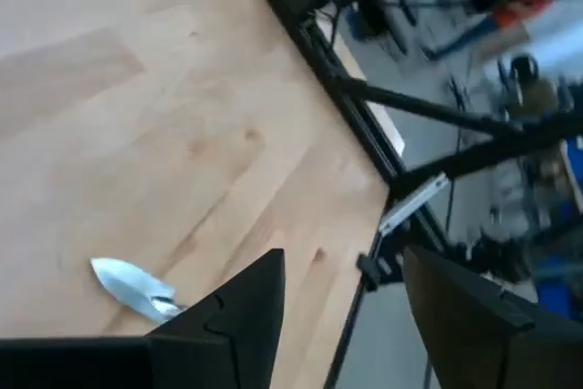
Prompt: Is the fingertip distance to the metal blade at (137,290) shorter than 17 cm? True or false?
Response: False.

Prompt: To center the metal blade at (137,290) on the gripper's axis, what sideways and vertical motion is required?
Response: 14.4 cm left / 10.4 cm down.

